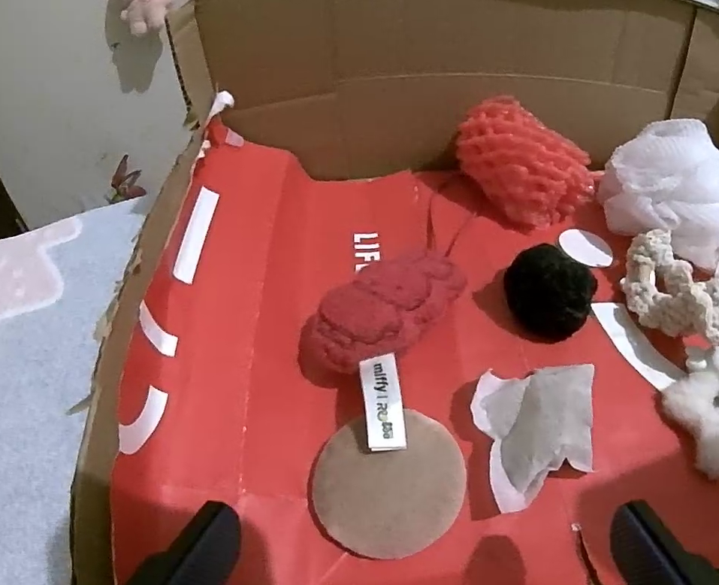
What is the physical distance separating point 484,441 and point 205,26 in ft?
0.80

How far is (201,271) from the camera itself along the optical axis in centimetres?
19.5

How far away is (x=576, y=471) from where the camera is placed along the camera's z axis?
0.14 m

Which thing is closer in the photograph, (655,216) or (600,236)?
(655,216)

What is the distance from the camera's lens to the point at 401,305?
0.17 meters

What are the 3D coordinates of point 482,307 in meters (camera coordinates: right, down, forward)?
(0.056, 0.006, 0.204)

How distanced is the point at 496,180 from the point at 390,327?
11.8 cm

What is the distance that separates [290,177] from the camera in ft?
0.85

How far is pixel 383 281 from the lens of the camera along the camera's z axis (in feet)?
0.58

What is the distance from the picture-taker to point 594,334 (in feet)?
0.61

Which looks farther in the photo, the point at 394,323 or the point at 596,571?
the point at 394,323

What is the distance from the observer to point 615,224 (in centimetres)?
22.7

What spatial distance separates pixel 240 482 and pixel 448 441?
0.245 ft

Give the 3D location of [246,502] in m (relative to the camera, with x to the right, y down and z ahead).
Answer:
(-0.041, 0.069, 0.142)

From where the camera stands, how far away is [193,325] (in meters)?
0.18

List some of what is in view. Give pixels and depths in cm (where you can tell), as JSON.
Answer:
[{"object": "cardboard box", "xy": [499, 41], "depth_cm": 22.2}, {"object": "crumpled white pouch", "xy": [540, 432], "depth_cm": 14.3}, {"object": "flat brown disc", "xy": [390, 489], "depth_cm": 14.2}, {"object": "black scrunchie", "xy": [549, 293], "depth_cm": 17.2}, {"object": "orange-red mesh sponge", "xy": [521, 165]}]

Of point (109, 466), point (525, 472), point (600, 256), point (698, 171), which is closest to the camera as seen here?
point (109, 466)

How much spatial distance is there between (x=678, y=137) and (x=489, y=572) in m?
0.23
